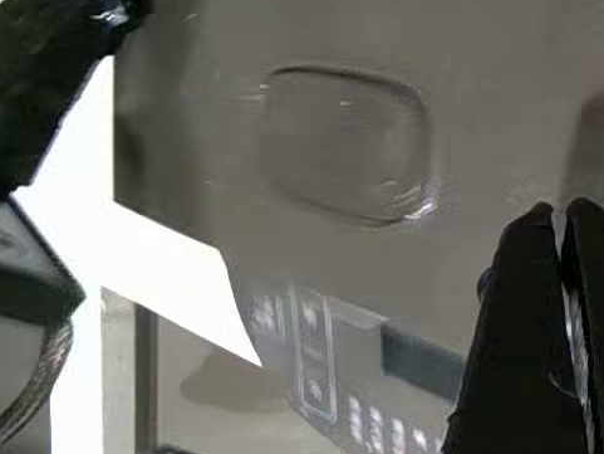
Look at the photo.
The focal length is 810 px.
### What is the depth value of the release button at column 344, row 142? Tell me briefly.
Around 23.7 cm.

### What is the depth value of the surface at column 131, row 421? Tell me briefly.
Around 90.8 cm.

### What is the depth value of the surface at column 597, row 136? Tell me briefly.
Around 16.9 cm.

